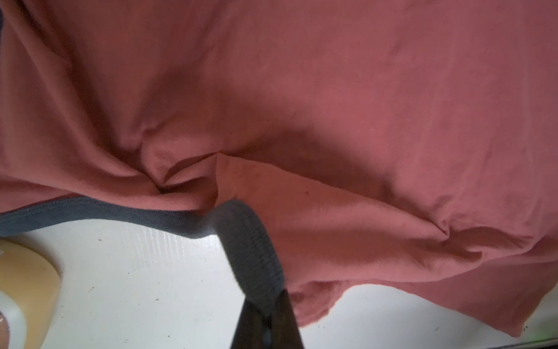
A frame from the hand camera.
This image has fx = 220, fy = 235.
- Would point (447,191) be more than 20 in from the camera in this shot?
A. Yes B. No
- B
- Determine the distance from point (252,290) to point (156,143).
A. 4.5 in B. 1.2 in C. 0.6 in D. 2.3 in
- A
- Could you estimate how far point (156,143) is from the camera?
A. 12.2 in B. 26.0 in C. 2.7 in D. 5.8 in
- D
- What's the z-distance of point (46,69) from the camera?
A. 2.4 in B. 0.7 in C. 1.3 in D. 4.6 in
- D
